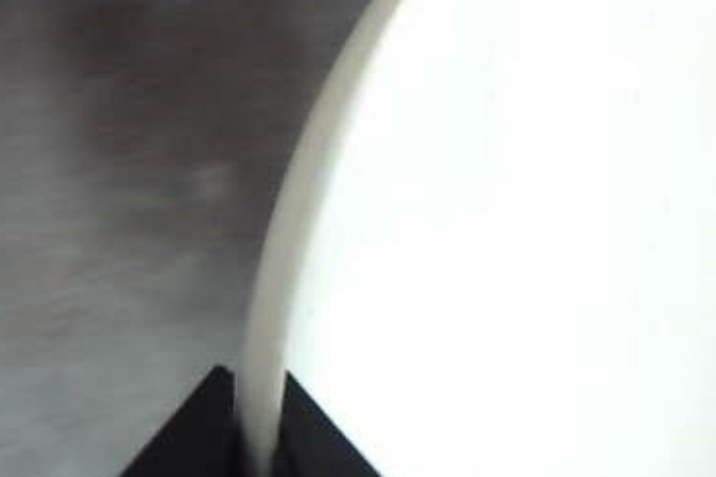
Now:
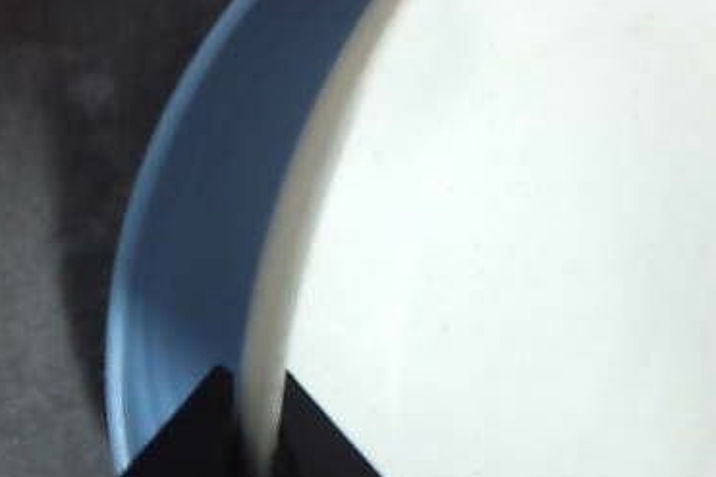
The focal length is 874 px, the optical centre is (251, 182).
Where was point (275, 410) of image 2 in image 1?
on the gripper
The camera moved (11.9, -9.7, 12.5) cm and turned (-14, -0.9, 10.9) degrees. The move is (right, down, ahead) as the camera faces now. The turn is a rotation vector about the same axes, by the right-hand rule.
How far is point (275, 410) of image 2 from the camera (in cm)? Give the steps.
In image 1: it moves with the camera, so can't triangulate
Depth by eye ≈ 9.9 cm
